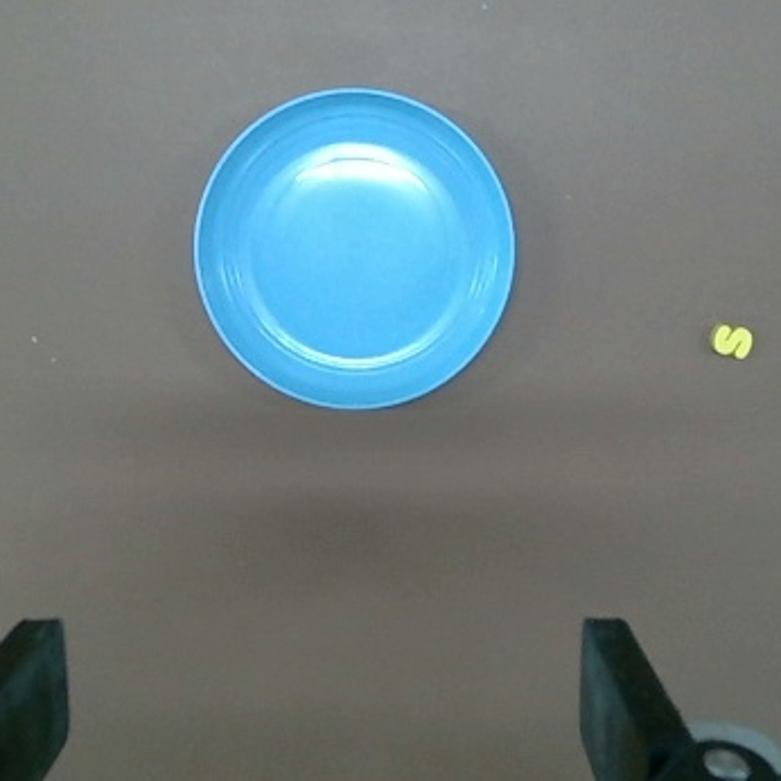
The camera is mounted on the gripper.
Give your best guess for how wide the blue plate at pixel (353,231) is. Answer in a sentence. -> The physical width of the blue plate at pixel (353,231) comes out to 19.6 centimetres.
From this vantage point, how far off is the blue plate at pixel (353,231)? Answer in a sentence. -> From where the picture was taken, the blue plate at pixel (353,231) is about 55.5 centimetres away.
